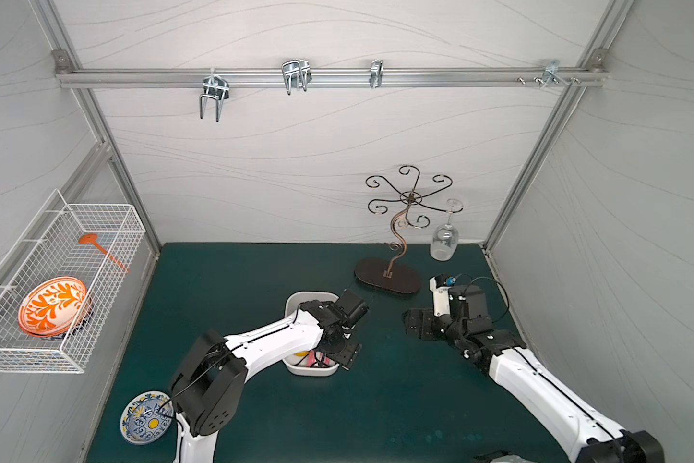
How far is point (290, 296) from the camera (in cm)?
101.1
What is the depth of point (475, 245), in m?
1.263
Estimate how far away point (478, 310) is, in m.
0.648
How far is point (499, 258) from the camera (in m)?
1.250
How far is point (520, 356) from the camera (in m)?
0.550
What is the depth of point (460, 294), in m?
0.656
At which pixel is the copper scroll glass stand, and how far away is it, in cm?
(375, 273), 113.6 cm
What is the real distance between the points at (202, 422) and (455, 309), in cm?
48.4
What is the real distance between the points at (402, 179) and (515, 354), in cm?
55.6
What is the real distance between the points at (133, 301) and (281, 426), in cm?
63.1
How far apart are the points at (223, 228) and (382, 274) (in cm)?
56.3
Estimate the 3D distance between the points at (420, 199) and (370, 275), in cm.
31.4
